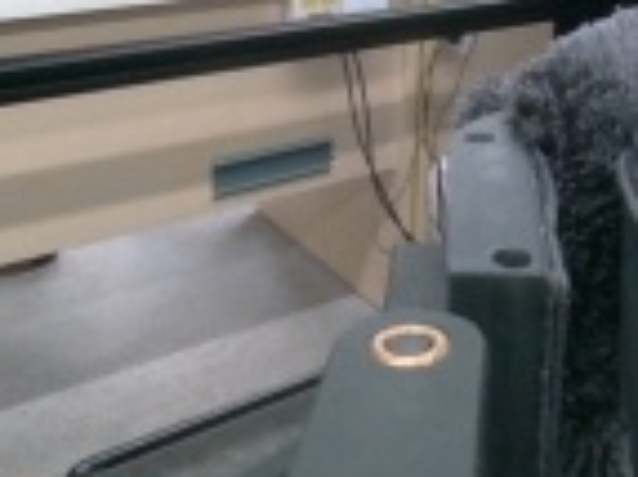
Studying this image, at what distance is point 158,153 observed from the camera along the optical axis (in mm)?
1462

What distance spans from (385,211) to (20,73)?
0.906m

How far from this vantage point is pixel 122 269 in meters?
2.007

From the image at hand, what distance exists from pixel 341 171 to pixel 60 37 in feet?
1.789

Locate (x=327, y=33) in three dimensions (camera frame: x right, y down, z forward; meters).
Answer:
(0.013, -0.239, 1.116)

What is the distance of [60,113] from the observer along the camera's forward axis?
4.468 ft

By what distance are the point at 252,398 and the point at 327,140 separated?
0.440 metres

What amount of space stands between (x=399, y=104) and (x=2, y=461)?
32.01 inches

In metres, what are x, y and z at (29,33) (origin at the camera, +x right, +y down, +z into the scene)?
(-0.353, -0.257, 1.240)

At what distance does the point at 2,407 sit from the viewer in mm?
1639

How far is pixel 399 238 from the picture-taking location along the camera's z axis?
1752 millimetres

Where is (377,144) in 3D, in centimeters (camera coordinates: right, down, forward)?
(10.3, -16.1, 165.2)

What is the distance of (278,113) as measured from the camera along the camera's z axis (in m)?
1.534

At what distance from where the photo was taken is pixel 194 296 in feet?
6.289

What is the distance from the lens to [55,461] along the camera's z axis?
5.036ft

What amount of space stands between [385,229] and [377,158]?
17.1 centimetres

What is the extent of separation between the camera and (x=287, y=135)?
156.0 centimetres

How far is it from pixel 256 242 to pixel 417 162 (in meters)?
0.522
